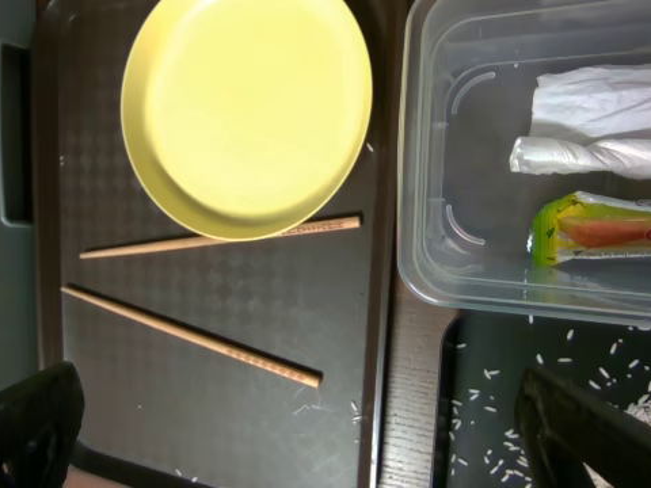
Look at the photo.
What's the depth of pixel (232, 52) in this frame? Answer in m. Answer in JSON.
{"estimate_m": 0.305}
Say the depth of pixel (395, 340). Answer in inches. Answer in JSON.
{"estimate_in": 11.6}
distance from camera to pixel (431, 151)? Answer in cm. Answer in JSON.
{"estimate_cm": 27.6}
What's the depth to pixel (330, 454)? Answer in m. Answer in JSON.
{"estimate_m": 0.316}
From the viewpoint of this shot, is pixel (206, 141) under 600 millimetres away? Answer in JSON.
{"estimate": true}
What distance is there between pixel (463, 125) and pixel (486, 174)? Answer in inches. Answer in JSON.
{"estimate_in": 1.3}
